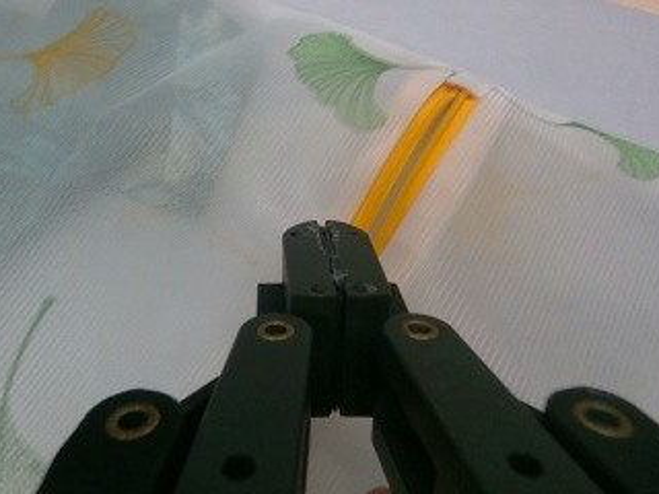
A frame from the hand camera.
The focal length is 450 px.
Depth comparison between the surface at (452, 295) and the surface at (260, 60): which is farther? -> the surface at (260, 60)
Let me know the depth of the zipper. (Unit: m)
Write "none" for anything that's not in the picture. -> 0.152 metres
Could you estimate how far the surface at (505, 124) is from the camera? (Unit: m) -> 0.157 metres
